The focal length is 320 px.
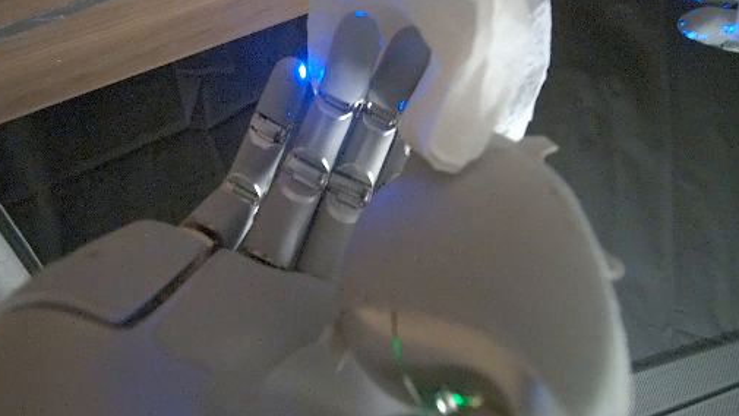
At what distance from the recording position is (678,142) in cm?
65.0

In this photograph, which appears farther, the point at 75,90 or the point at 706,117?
the point at 706,117

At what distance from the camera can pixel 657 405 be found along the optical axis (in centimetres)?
150.2

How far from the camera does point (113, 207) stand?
52.8cm

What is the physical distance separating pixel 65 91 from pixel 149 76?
11.2cm

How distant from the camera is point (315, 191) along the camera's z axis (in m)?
0.105

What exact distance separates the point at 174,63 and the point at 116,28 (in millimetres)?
210

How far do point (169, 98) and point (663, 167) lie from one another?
88.8 centimetres

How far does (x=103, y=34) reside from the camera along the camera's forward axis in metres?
0.290

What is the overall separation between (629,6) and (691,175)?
1.048 feet

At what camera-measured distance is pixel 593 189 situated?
25.60 inches

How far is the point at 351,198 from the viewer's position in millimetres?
108

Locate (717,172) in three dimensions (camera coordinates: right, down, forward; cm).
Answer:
(64.8, -6.3, 67.8)

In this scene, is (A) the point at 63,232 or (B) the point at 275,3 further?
(A) the point at 63,232

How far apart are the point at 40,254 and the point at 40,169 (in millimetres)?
147

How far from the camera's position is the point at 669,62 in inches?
23.90

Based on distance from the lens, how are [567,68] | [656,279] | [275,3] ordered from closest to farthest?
1. [275,3]
2. [567,68]
3. [656,279]

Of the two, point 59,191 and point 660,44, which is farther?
point 660,44

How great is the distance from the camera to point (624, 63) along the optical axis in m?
0.595

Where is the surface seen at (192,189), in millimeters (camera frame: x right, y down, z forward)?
(-312, -30, 542)

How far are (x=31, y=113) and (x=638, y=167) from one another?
105.2 centimetres

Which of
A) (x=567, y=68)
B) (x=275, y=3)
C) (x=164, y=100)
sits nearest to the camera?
(x=275, y=3)

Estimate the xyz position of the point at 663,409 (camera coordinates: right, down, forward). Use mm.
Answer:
(1219, 777, 1510)
